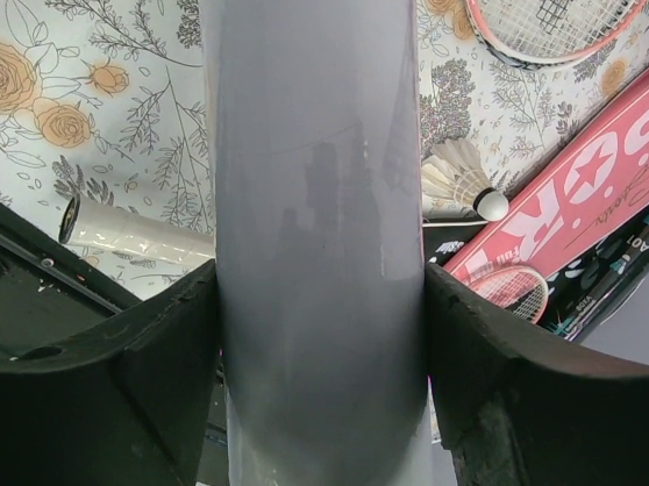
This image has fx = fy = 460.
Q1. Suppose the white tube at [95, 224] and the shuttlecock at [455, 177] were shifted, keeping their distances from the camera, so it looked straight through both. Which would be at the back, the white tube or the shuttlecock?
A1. the shuttlecock

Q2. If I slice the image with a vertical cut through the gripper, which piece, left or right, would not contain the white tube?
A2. right

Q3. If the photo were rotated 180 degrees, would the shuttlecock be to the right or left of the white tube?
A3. left

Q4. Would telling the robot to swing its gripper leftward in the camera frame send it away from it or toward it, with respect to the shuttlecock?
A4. away from it

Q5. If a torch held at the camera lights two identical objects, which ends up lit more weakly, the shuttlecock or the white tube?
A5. the shuttlecock

